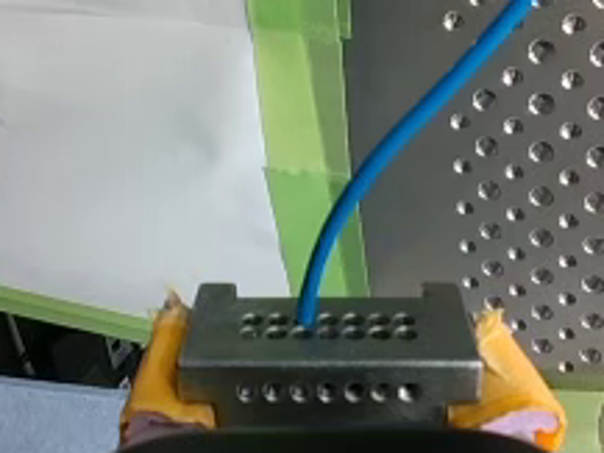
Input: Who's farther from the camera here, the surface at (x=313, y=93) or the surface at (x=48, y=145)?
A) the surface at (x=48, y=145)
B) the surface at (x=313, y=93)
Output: A) the surface at (x=48, y=145)
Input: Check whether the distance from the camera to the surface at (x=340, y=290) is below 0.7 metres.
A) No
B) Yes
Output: B) Yes
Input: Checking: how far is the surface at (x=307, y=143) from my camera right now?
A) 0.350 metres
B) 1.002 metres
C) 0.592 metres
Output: A) 0.350 metres
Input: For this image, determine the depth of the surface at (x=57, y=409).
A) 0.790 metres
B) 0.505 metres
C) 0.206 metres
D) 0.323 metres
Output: B) 0.505 metres
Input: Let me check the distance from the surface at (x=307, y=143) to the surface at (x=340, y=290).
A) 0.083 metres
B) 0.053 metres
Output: A) 0.083 metres
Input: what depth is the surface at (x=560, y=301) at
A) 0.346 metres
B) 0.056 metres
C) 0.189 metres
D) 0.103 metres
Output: A) 0.346 metres
